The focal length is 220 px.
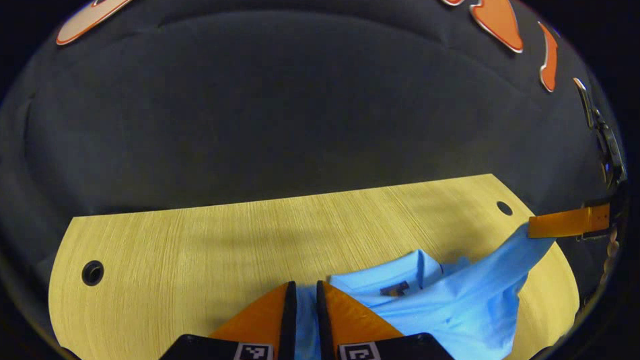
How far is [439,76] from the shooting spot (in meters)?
0.239

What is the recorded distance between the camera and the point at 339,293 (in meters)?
0.120

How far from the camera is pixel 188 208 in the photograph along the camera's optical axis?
0.299m

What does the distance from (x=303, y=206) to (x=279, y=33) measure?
273mm

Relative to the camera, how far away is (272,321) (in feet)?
0.278

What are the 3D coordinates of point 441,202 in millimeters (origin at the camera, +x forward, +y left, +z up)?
(371, -237, -44)

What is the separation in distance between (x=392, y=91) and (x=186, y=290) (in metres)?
0.373

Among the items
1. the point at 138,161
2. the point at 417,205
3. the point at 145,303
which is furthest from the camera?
the point at 417,205

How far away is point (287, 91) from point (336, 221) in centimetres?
21.3

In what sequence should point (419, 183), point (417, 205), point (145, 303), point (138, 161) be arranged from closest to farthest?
point (145, 303) → point (138, 161) → point (417, 205) → point (419, 183)

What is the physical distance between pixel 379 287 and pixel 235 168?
9.87 inches

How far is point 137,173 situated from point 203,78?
18.6 cm

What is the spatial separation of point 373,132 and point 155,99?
0.282 m

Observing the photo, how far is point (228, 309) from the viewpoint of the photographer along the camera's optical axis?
17.8cm

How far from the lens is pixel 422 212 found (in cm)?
34.2

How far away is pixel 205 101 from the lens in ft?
0.654

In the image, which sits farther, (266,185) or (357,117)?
(266,185)

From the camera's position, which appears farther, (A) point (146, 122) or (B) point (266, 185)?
(B) point (266, 185)

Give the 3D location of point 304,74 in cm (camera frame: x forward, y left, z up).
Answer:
(20.8, 1.5, 13.1)

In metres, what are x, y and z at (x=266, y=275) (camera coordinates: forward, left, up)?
(0.224, 0.062, -0.127)

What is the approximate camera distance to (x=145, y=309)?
0.143 m

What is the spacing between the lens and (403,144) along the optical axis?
316 mm
